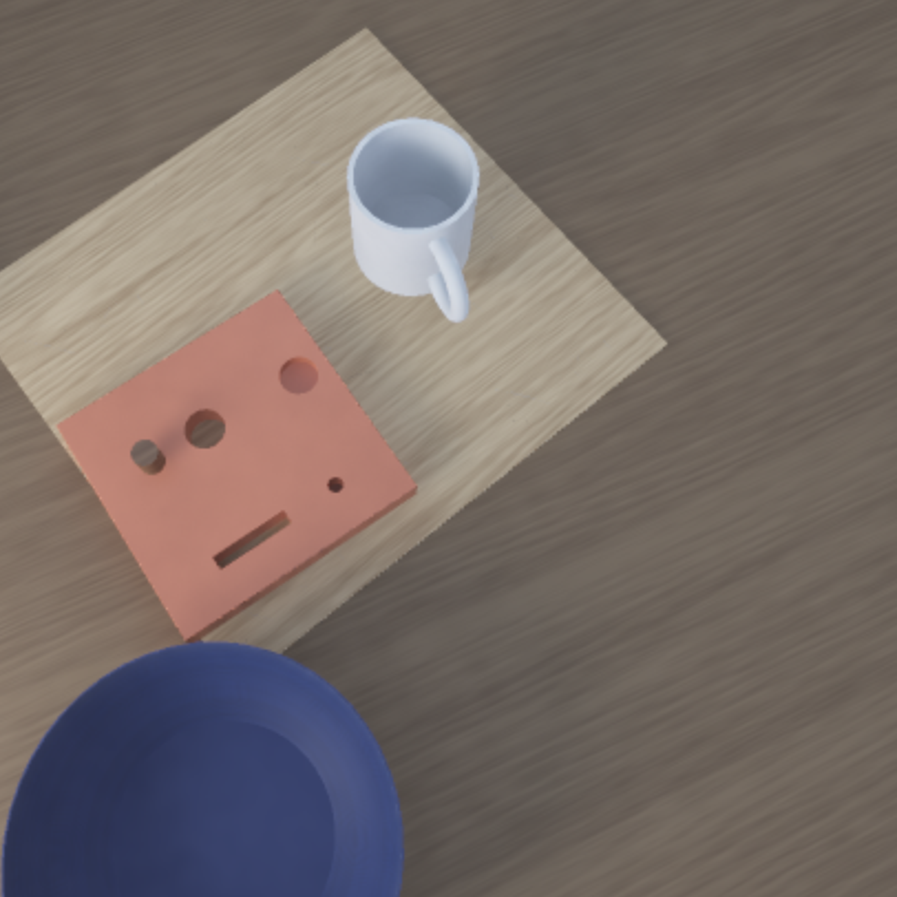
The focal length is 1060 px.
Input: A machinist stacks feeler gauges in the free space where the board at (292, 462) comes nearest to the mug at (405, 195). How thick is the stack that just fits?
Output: 5.0 cm
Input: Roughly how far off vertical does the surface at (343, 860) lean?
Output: 51 degrees
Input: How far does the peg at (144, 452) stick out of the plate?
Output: 1.9 cm
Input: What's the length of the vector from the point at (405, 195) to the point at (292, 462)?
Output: 18.0 cm
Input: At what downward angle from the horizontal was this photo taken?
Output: 74 degrees
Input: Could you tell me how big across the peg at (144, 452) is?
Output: 1.4 cm
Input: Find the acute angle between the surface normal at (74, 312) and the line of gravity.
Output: 0 degrees
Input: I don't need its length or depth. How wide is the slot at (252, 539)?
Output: 0.8 cm
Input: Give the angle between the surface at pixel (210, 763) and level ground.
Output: 0 degrees
